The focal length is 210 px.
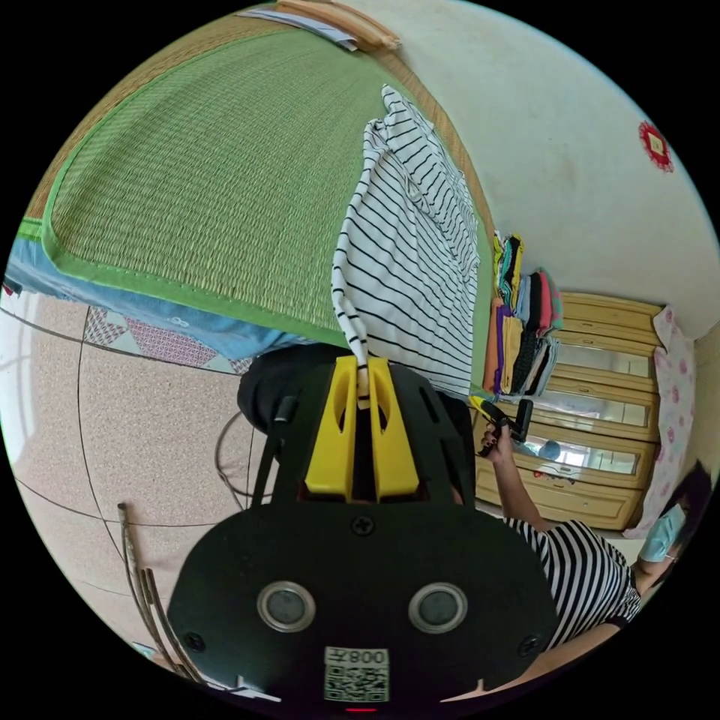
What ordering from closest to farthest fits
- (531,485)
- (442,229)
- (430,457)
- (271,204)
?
(430,457), (271,204), (442,229), (531,485)

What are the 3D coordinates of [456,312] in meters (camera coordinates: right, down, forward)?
(0.254, -0.146, 0.539)

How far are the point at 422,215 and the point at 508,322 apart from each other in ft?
2.793

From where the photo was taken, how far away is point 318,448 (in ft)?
0.240

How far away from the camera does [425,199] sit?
1.164 ft

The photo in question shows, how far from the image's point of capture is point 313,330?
0.220 meters

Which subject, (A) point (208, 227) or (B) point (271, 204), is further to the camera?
(B) point (271, 204)

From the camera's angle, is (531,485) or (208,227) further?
(531,485)

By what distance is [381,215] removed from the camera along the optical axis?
0.271 meters

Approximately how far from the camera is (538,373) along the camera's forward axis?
115.0cm

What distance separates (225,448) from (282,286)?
2.524ft

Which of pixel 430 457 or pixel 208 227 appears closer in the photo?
pixel 430 457

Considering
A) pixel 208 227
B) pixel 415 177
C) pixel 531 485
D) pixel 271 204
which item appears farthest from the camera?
pixel 531 485

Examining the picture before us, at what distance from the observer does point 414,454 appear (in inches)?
2.83

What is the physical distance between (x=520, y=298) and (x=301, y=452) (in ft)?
5.773

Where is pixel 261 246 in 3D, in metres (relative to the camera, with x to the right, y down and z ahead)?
(-0.094, -0.110, 0.164)

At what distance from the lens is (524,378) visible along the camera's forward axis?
3.835ft

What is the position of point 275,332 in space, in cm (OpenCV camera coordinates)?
(-9.6, -3.6, 21.8)

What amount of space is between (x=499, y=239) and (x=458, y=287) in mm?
980

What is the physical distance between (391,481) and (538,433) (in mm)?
2089

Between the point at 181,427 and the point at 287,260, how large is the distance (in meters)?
0.726

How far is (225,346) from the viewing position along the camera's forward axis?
296 millimetres

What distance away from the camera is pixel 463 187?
1.843ft
